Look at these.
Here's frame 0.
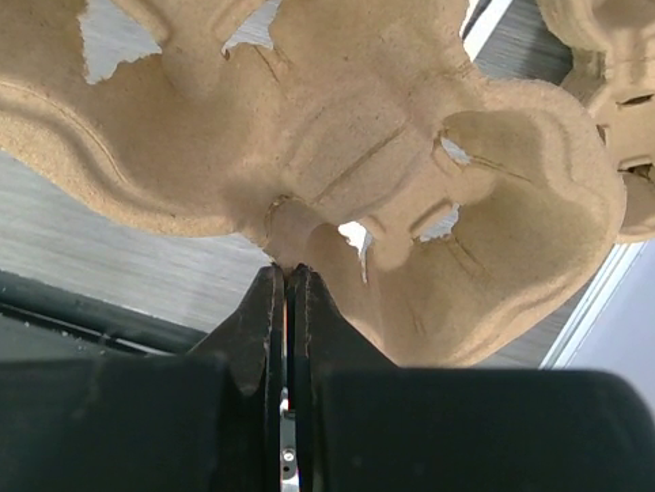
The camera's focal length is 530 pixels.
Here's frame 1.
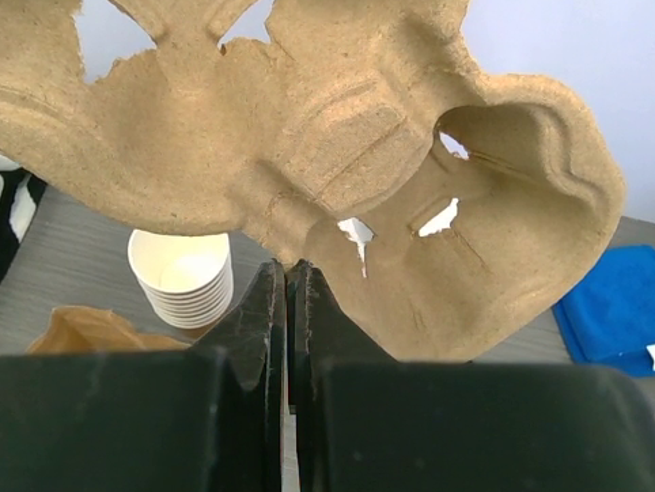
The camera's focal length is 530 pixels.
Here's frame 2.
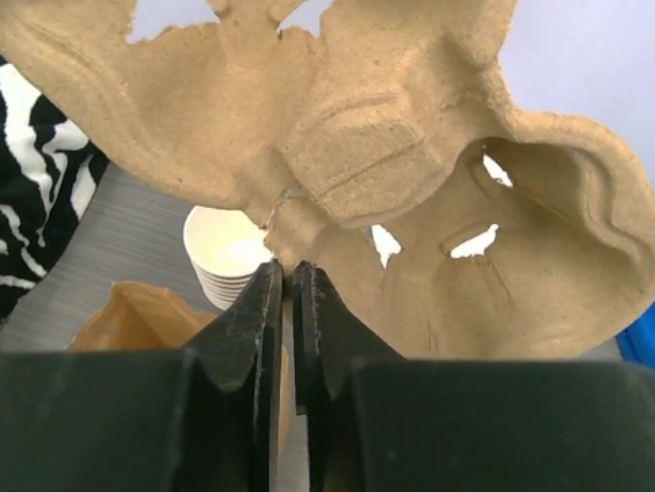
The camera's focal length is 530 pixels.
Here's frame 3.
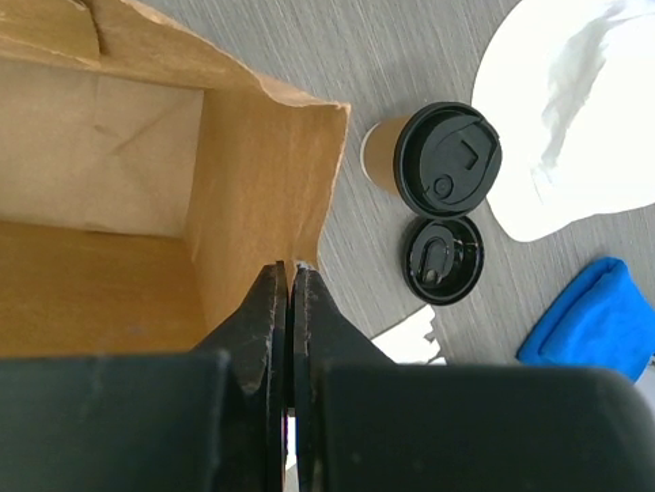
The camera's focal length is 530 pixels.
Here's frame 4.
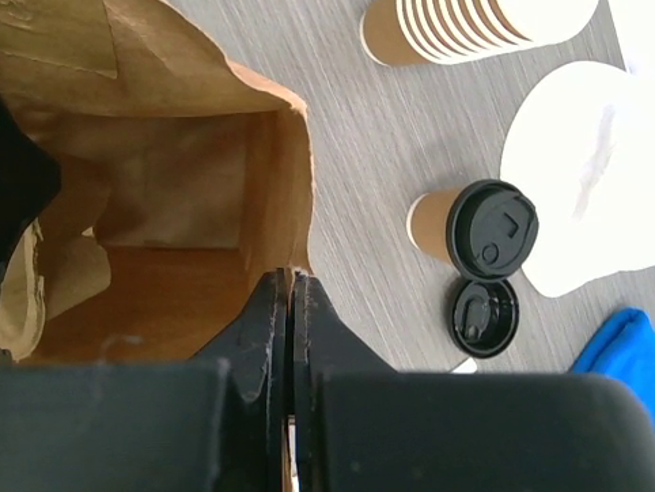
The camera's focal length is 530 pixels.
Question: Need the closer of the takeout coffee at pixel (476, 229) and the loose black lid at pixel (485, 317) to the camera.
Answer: The takeout coffee.

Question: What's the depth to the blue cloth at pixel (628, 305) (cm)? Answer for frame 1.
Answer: 66.8 centimeters.

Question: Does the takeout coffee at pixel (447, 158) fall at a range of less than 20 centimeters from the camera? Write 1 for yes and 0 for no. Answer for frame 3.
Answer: 0

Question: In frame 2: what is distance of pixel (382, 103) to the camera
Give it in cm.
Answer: 11.6 centimeters.

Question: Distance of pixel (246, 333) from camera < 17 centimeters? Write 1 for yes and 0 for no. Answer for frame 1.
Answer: 1

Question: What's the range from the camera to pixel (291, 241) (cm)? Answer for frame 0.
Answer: 13.9 centimeters.

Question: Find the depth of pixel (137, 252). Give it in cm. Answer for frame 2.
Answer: 68.3 centimeters.

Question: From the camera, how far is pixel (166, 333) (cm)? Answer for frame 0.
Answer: 44.3 centimeters.

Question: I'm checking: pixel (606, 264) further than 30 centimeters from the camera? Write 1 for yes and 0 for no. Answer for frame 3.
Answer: 1

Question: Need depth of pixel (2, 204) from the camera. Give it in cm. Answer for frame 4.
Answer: 15.7 centimeters.

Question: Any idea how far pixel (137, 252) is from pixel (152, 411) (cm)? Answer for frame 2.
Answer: 68.6 centimeters.

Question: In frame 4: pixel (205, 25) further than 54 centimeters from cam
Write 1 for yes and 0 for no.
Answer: 0

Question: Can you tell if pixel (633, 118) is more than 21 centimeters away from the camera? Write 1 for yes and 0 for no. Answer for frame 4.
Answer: 1

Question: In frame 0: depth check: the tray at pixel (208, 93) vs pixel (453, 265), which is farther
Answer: Pixel (453, 265).

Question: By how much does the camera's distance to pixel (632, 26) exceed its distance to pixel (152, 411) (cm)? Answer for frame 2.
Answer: 47.0 centimeters.

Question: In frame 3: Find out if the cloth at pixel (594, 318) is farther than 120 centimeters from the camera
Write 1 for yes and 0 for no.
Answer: 0

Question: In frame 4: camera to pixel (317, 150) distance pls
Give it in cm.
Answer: 48.4 centimeters.

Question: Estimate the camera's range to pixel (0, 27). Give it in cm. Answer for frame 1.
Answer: 10.6 centimeters.

